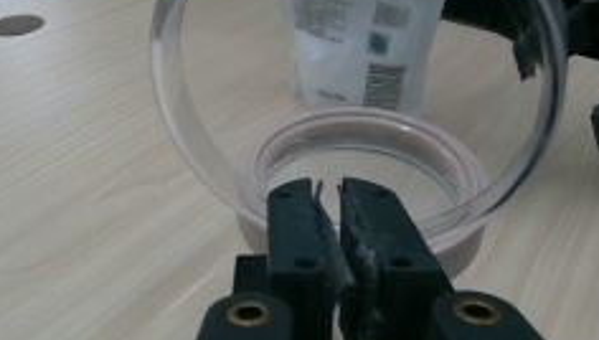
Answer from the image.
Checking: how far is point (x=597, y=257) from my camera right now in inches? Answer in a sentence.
The distance between the lens and point (x=597, y=257) is 10.9 inches.

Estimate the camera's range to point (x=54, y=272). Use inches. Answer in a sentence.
Point (x=54, y=272) sits 9.9 inches from the camera.

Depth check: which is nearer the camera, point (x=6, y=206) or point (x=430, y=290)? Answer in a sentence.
Depth-wise, of point (x=6, y=206) and point (x=430, y=290), the nearer is point (x=430, y=290).

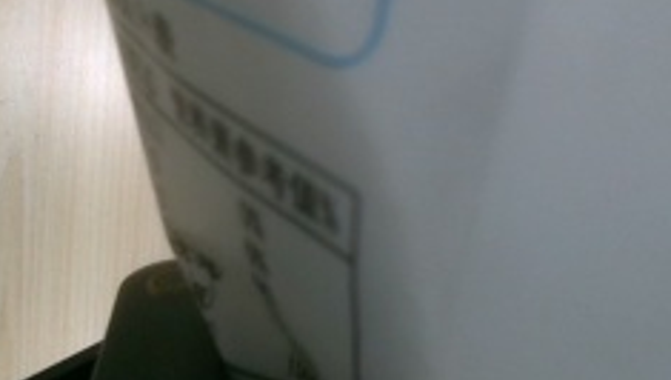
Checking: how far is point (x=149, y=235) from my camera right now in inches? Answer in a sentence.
The distance between the lens and point (x=149, y=235) is 12.2 inches.

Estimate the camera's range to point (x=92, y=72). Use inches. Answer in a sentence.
Point (x=92, y=72) sits 9.6 inches from the camera.

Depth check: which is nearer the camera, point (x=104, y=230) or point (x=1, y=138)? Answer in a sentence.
Depth-wise, of point (x=104, y=230) and point (x=1, y=138), the nearer is point (x=1, y=138).

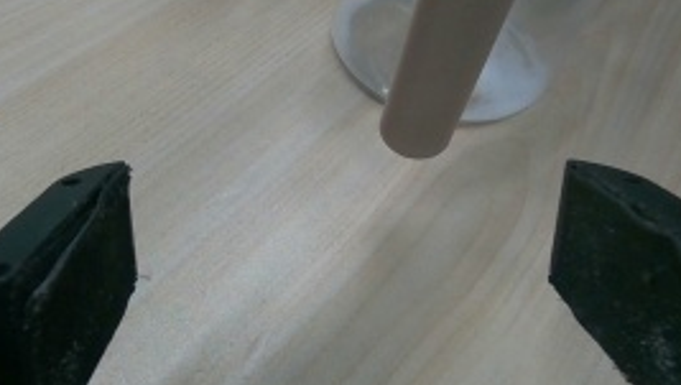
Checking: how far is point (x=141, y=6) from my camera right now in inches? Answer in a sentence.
The distance between the lens and point (x=141, y=6) is 7.5 inches.

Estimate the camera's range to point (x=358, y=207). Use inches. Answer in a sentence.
Point (x=358, y=207) sits 6.2 inches from the camera.

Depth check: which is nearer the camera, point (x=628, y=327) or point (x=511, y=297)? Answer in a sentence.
Depth-wise, of point (x=628, y=327) and point (x=511, y=297), the nearer is point (x=628, y=327).

